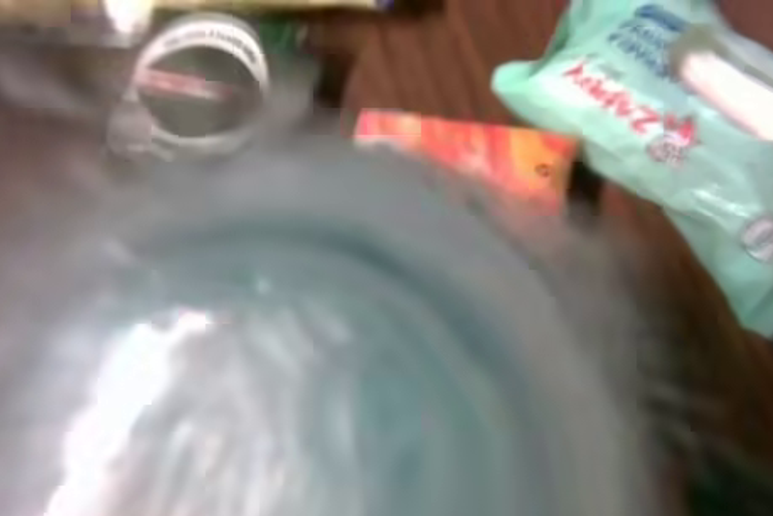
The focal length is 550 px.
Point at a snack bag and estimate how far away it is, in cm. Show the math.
Position in the image: (519, 159)
Edge pixels: (356, 128), (568, 177)
Apparent size = sqrt((568 - 356)^2 + (177 - 128)^2) = 218 px
Real size: about 7.3 cm
Depth = focal length * real size / apparent size = 550 * 7.3 / 218 = 18.4 cm
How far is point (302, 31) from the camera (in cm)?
21.5
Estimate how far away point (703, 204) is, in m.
0.16
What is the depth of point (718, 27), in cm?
16.8
